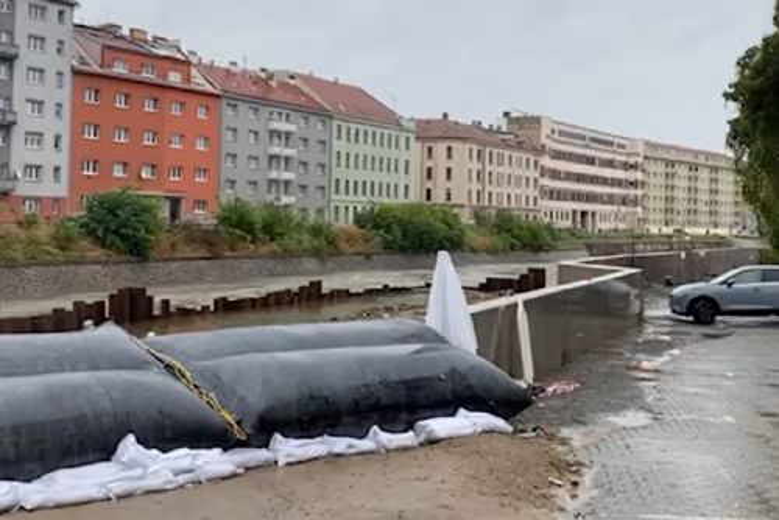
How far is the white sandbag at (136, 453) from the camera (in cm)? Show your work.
Edge pixels: (119, 443), (160, 465)
Physical size ≈ 33.4 cm
Size in the image = √((160 − 119)² + (465 − 443)²) = 47 px
Focal length ≈ 1160 px
Distance from the camera = focal length × physical size ÷ size in the image = 1160 × 33.4 ÷ 47 = 824.3 cm
